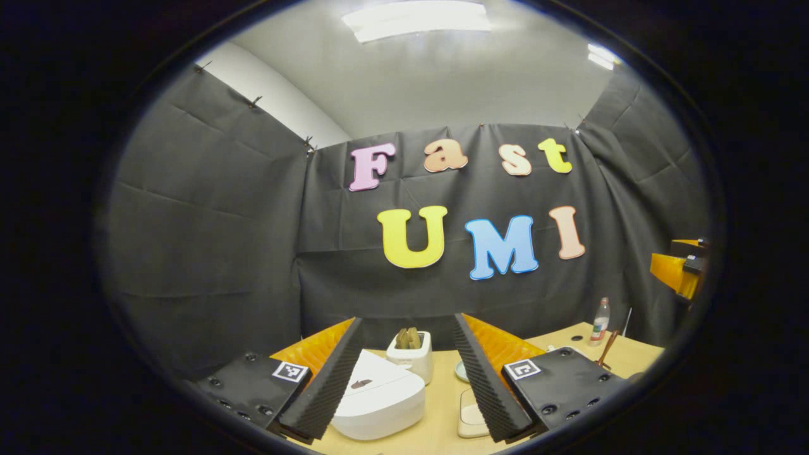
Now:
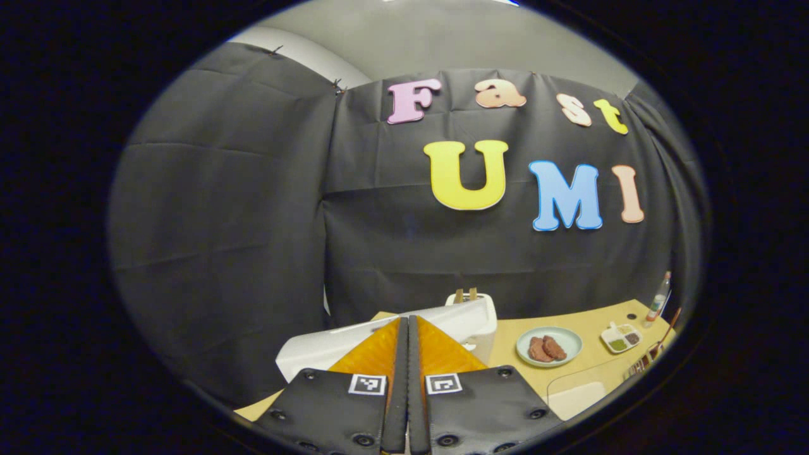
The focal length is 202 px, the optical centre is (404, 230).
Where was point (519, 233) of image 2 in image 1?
[459, 282]
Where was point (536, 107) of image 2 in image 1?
[478, 166]
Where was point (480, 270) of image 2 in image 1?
[427, 314]
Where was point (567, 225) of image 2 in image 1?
[503, 271]
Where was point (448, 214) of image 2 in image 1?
[399, 271]
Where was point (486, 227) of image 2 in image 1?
[431, 279]
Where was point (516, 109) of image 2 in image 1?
[458, 171]
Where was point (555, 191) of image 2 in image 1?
[489, 245]
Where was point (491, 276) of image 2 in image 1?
[437, 318]
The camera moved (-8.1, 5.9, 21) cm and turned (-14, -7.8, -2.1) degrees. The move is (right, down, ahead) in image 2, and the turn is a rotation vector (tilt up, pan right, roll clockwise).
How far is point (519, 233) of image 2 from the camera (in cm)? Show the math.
In image 1: (459, 282)
Lens distortion: too large to triangulate
Depth ≈ 71.6 cm
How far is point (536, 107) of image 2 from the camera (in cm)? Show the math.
In image 1: (478, 166)
Lens distortion: too large to triangulate
Depth ≈ 63.3 cm
